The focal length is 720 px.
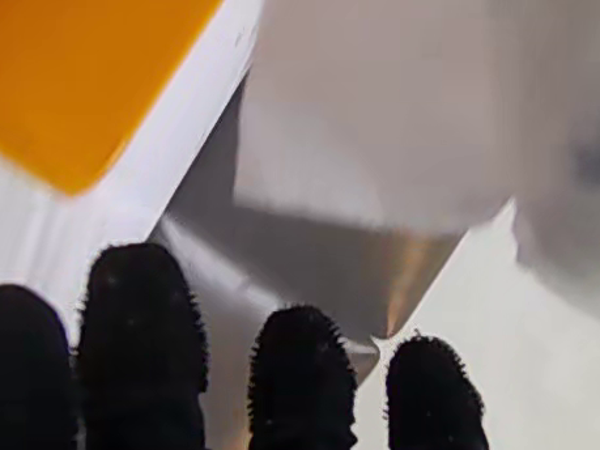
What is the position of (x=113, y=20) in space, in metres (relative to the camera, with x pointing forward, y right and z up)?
(0.181, -0.045, 0.048)

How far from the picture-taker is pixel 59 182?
16.6cm

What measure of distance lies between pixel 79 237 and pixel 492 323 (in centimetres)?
26.6

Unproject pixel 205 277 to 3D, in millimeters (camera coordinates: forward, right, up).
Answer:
(498, -65, -38)

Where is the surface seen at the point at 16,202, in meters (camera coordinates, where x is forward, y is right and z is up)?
(0.289, -0.112, 0.008)

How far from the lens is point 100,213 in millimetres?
394

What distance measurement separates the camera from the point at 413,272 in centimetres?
47.5

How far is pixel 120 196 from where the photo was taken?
40.8 centimetres

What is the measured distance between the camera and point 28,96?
0.177m

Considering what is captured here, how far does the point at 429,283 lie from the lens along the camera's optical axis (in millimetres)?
474

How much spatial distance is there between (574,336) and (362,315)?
0.459ft

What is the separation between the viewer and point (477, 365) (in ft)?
1.536

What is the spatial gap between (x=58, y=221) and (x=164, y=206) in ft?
0.534

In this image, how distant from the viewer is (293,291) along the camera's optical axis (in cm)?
48.7

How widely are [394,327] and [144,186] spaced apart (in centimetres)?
18.5

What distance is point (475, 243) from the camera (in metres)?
0.474
